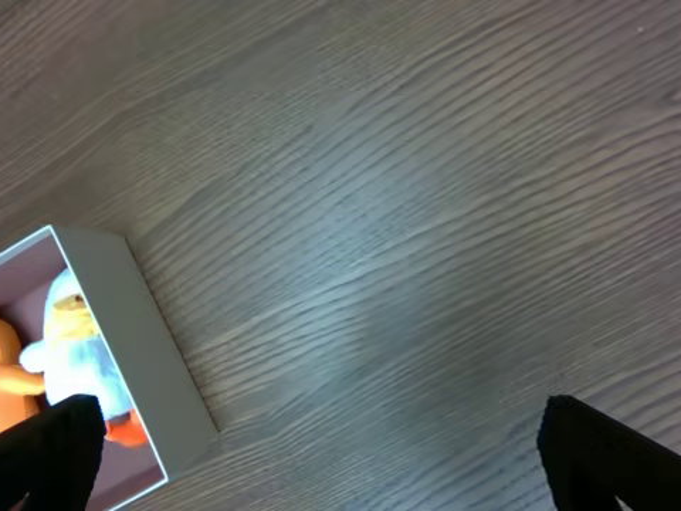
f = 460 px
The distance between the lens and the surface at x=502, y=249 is 36.3 cm.
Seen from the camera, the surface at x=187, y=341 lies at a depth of 38.5 cm.
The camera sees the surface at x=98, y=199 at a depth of 40.2 cm.
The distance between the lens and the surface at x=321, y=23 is 38.9 cm.
